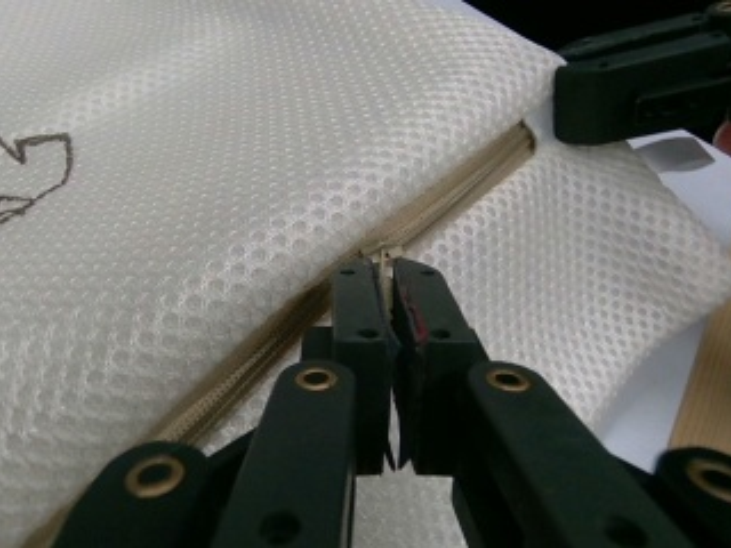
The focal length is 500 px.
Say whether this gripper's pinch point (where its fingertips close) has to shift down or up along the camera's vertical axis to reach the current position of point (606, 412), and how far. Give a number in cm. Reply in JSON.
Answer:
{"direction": "down", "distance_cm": 3.3}

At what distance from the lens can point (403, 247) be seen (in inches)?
4.72

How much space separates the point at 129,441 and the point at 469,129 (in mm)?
111

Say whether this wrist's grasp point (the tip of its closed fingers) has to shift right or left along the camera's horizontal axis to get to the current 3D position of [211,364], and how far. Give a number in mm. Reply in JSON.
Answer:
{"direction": "left", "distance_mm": 32}

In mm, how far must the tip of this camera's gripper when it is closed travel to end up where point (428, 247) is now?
22

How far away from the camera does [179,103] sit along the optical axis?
6.54 inches

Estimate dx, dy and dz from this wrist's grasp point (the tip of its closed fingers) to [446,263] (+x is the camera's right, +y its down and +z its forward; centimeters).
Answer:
(1.8, -1.0, 1.2)

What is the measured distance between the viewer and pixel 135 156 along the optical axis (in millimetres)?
150

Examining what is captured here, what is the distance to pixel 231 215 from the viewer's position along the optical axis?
0.129 meters

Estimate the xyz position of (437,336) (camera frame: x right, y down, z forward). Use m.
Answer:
(0.011, 0.010, 0.078)

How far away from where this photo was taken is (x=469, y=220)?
0.433 ft

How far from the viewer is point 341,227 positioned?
4.10 inches

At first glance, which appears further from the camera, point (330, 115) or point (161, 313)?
point (330, 115)

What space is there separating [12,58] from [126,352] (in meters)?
0.154

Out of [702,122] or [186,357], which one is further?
[702,122]

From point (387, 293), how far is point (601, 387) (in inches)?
3.35

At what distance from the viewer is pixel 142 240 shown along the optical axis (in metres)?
0.116

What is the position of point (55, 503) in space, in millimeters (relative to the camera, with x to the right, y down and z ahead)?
(-55, 41, 84)

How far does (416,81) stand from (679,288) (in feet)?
0.347

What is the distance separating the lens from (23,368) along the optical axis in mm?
84

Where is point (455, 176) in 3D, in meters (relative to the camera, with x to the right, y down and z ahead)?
(0.023, -0.025, 0.131)

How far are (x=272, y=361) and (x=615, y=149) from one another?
0.127 metres

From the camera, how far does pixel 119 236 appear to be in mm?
120

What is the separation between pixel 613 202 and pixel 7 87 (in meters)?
0.208

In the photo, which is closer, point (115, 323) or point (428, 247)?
point (115, 323)
